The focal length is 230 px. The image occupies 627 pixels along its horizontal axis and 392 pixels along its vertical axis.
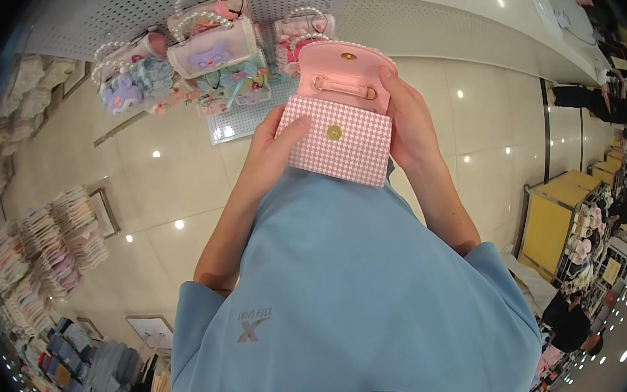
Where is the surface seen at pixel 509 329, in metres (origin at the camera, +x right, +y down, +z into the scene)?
(0.181, 0.120, 0.127)

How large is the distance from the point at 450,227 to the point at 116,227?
2.12 meters

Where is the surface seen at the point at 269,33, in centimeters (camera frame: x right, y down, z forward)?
(-13.3, -48.6, 55.6)

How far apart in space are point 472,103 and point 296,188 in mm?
1802

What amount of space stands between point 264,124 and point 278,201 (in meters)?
0.11

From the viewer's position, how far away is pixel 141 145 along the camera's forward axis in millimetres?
1263

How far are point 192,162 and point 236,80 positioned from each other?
0.96 meters

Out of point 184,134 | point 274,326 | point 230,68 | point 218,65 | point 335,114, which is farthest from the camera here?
point 184,134

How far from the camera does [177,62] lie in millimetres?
302

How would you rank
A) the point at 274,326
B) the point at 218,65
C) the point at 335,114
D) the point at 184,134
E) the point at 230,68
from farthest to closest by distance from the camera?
the point at 184,134 > the point at 230,68 > the point at 218,65 > the point at 335,114 > the point at 274,326

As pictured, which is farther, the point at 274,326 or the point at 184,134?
the point at 184,134

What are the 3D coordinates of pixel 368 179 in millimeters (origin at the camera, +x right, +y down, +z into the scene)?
(69, -21, 285)

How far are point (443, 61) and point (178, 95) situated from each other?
172.2cm

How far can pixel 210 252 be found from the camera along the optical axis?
32.9 cm

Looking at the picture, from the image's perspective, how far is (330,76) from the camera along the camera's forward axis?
27.4 centimetres

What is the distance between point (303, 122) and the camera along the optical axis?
0.26 metres

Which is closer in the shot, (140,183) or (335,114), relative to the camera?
(335,114)

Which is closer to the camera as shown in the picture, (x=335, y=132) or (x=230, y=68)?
(x=335, y=132)

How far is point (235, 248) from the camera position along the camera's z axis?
329mm

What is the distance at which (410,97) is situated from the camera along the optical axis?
0.732ft

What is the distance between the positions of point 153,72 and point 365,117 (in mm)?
381

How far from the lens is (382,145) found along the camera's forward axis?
0.864 feet

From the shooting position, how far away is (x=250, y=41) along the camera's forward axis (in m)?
0.31
